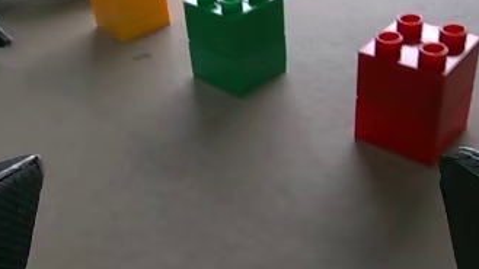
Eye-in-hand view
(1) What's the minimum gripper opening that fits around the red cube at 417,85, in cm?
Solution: 4.1 cm.
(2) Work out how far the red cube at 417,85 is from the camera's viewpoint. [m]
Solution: 0.191 m.
